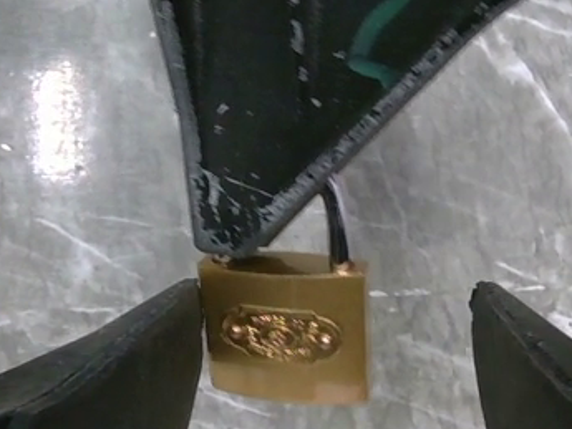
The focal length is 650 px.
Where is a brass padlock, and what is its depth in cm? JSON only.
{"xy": [286, 313], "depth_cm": 13.6}
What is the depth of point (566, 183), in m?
0.34
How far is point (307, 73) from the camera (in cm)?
11.1
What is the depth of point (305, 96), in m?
0.11
